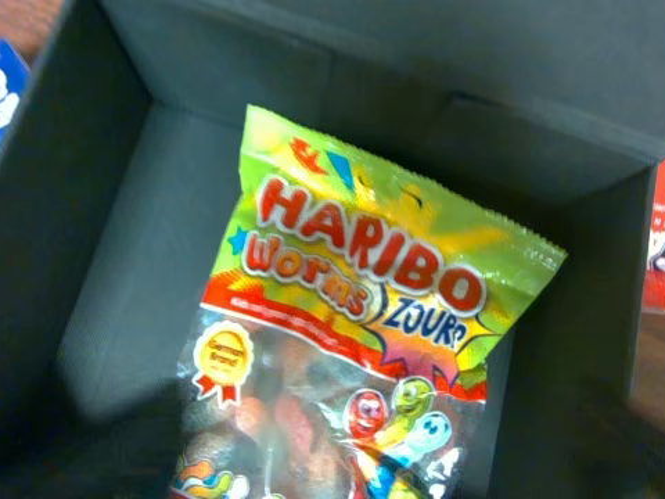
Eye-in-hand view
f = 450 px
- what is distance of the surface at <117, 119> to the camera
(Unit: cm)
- 18.1 cm
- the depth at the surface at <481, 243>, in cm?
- 18.9 cm
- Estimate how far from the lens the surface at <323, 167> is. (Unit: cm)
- 19.3 cm
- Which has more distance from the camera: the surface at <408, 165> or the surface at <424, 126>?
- the surface at <408, 165>
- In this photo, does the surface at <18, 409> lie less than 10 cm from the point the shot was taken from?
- no
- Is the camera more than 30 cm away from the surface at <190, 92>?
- no
